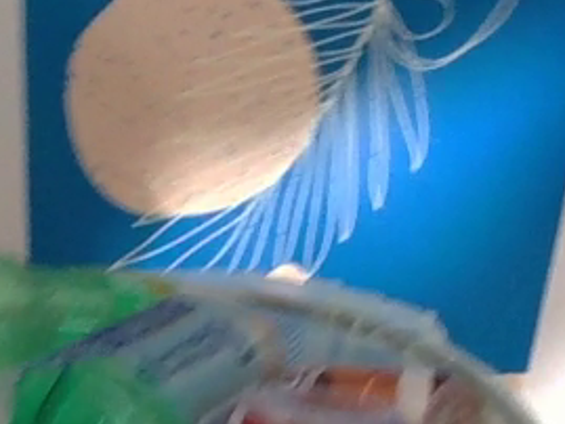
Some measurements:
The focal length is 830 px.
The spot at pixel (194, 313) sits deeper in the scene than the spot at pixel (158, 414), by 0.106 m.
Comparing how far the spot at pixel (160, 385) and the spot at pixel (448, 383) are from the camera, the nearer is the spot at pixel (160, 385).
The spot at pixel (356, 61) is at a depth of 0.586 m.
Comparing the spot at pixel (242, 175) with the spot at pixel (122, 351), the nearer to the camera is the spot at pixel (122, 351).
